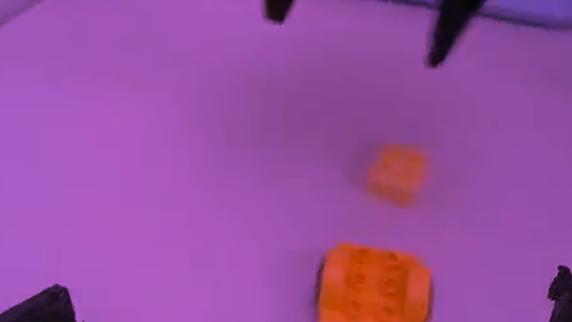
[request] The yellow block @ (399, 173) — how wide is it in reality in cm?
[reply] It's about 4 cm across.
